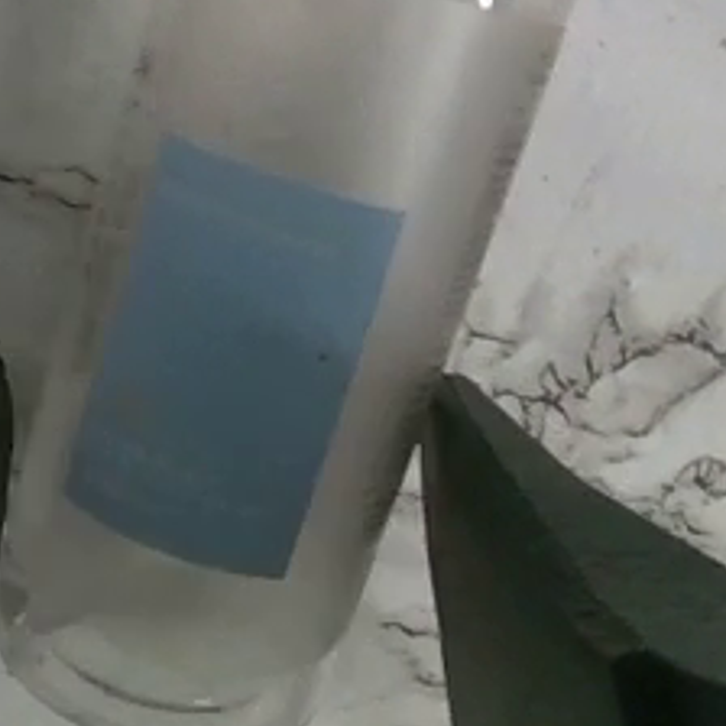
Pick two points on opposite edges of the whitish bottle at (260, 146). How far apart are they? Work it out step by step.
Real size ≈ 3.8 cm
Endpoints: (132, 112), (498, 211)
Size in pixels = √((498 − 132)² + (211 − 112)²) = 379 px
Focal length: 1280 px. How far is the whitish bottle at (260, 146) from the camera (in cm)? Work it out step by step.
Depth = focal length × real size ÷ size in pixels = 1280 × 3.8 ÷ 379 = 12.8 cm
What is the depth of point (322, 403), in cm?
12.3
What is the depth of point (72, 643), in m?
0.13
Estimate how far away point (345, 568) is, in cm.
13.3
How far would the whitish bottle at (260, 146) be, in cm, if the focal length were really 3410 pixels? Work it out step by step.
Depth = focal length × real size ÷ size in pixels = 3410 × 3.8 ÷ 379 = 34.2 cm
